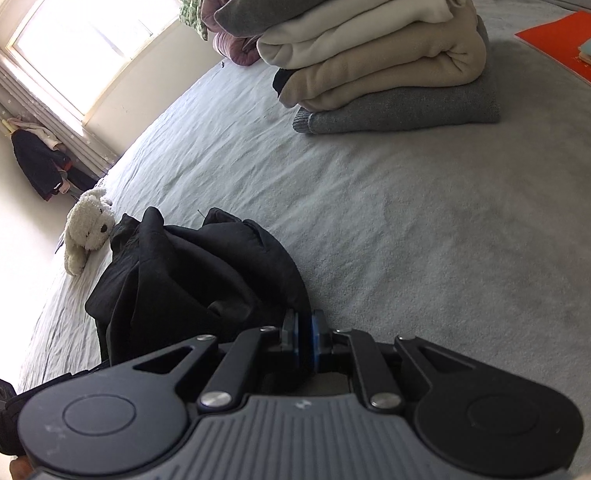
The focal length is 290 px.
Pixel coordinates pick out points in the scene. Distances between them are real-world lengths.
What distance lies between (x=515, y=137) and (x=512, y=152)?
0.015 meters

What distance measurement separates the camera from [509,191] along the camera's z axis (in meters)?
0.130

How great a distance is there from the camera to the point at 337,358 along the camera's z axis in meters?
0.087

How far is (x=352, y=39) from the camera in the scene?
16.9cm

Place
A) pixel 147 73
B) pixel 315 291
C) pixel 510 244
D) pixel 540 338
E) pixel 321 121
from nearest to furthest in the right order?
pixel 540 338 → pixel 510 244 → pixel 315 291 → pixel 321 121 → pixel 147 73

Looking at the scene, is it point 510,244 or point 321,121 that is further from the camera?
point 321,121

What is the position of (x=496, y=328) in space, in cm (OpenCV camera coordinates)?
(9.1, 3.9, 10.3)

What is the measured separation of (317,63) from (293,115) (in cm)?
12.9

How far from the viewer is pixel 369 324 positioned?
14.3 cm

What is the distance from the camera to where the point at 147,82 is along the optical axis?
1.942m

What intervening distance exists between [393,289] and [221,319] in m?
0.095

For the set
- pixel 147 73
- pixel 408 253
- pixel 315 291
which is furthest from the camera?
pixel 147 73

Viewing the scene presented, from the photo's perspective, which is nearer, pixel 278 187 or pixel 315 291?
pixel 315 291

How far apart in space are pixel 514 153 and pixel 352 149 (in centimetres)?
13.5

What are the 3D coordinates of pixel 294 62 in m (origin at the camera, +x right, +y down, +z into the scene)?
(-0.001, -0.150, 0.212)

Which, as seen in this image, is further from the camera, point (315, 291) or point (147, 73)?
point (147, 73)

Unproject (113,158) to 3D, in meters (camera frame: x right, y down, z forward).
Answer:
(-1.660, -0.744, 2.178)

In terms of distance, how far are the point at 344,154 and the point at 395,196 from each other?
78mm

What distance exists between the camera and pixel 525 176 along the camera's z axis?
0.419 feet

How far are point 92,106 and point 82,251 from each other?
7.144ft

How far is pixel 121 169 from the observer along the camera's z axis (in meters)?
1.044

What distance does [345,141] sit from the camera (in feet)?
0.816

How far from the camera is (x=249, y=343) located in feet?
0.278
